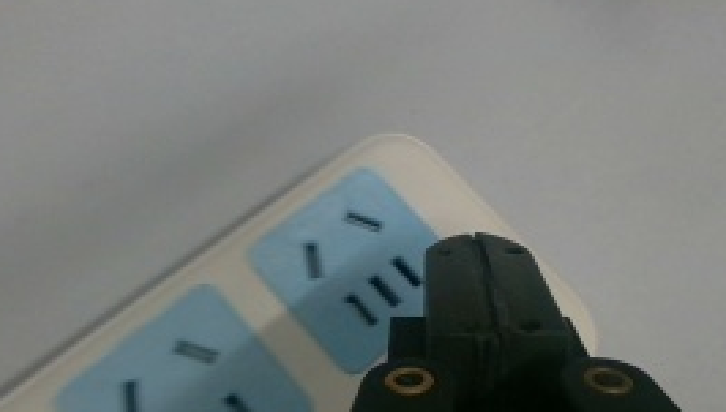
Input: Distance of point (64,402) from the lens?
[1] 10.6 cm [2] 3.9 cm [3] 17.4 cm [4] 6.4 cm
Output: [1]
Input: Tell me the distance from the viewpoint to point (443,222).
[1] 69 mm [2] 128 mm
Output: [2]
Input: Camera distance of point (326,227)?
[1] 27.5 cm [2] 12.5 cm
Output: [2]
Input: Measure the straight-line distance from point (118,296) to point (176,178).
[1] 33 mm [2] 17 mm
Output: [1]
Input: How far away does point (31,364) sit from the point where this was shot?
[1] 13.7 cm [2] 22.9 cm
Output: [1]
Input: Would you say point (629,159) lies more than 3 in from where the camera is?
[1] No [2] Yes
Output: [2]
